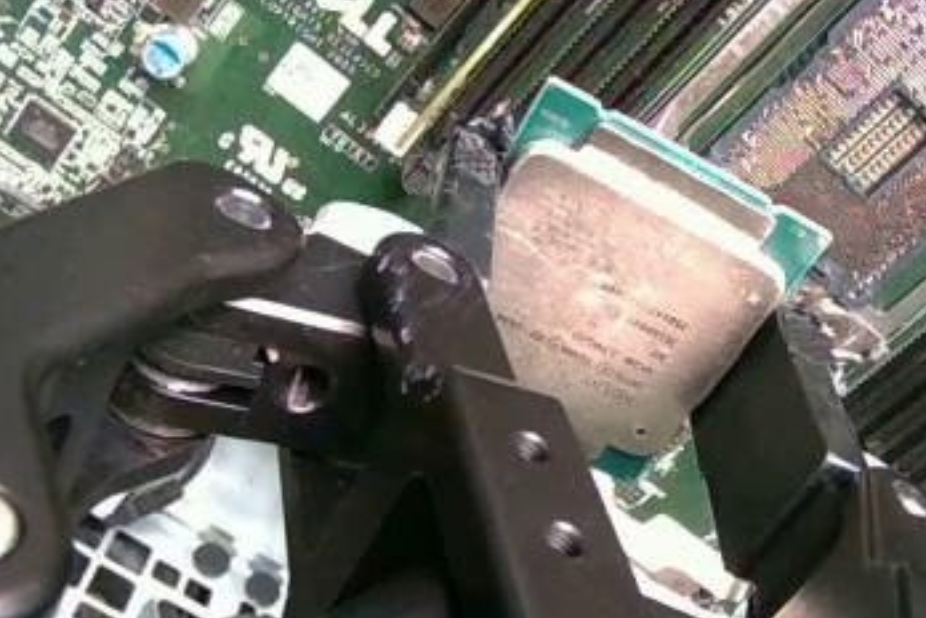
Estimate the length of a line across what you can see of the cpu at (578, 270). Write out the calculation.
True span ≈ 4.0 cm
Opposite edges: (493, 221), (735, 361)
Apparent span = sqrt((735 - 493)^2 + (361 - 221)^2) = 280 px
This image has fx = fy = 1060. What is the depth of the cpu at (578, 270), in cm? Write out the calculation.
Distance from the camera = focal length * true span / apparent span = 1060 * 4.0 / 280 = 15.1 cm
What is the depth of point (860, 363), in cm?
24.4
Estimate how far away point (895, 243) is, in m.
0.226
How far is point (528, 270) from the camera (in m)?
0.143
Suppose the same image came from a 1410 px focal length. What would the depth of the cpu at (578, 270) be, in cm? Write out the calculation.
Distance from the camera = focal length * true span / apparent span = 1410 * 4.0 / 280 = 20.1 cm
